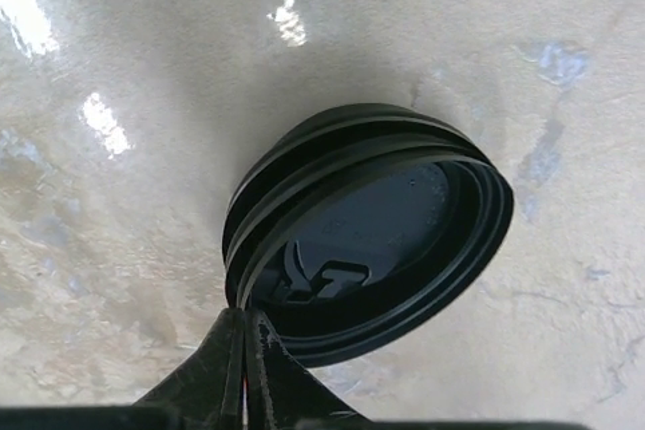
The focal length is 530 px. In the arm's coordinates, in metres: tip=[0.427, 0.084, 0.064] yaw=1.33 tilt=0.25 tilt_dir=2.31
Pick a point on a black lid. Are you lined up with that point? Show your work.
Black lid: pixel (374, 240)
Going straight down, the gripper lands at: (239, 287)
Gap right in the picture ≈ 0.049 m
Gap up in the picture ≈ -0.001 m
Picture right, in the arm's axes = (cos(yaw), sin(yaw)) = (cos(1.33), sin(1.33)) = (0.238, 0.971)
Picture up, in the arm's axes = (-sin(yaw), cos(yaw)) = (-0.971, 0.238)
Move = gap right * picture right + gap up * picture up = 0.049 * (0.238, 0.971) + (-0.001) * (-0.971, 0.238) = (0.013, 0.047) m
Goal = tip + move = (0.427, 0.084) + (0.013, 0.047) = (0.440, 0.131) m
Length of the move = sqrt(0.013^2 + 0.047^2) = 0.049 m
Lined up (within 0.02 m)? 0.049 >= 0.02, so no
